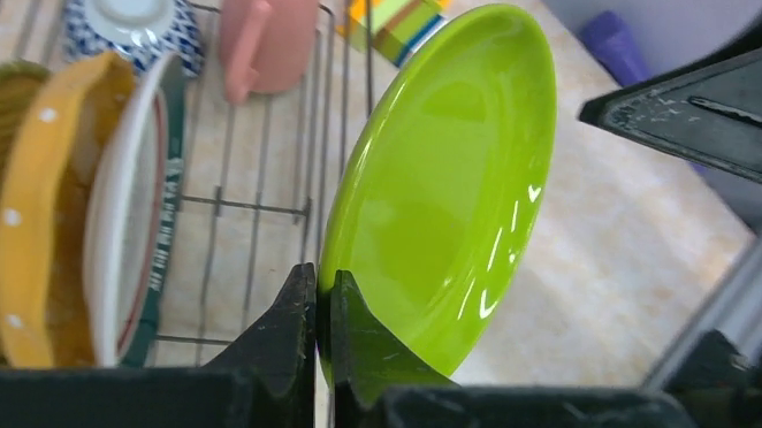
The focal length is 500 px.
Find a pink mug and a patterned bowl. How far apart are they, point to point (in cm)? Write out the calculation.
Pink mug: at (269, 8), depth ≈ 35.4 cm
Patterned bowl: at (127, 10), depth ≈ 37.4 cm
Gap across the image ≈ 11.0 cm
Depth gap = 37.4 - 35.4 = 2.0 cm
Total distance = √(gap across the image² + depth gap²) = √(11.0² + 2.0²) = 11.2 cm
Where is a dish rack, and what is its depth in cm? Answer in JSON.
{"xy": [289, 121], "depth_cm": 46.6}
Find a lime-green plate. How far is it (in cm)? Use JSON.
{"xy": [435, 207], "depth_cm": 19.2}
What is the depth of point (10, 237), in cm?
20.0
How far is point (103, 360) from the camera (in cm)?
21.3
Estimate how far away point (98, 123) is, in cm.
24.4
